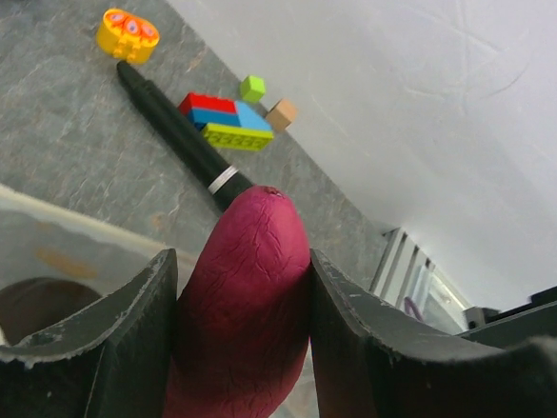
<question>Is the point at (x=359, y=218) less than 930 mm from the camera? Yes or no?</question>
<answer>Yes</answer>
<question>Is the point at (x=138, y=45) less than 300 mm from the camera? Yes or no?</question>
<answer>No</answer>
<question>Is the point at (x=240, y=77) less than 250 mm from the camera? Yes or no?</question>
<answer>No</answer>
<question>Is the point at (x=404, y=349) less than 27 mm from the camera? Yes or no?</question>
<answer>No</answer>
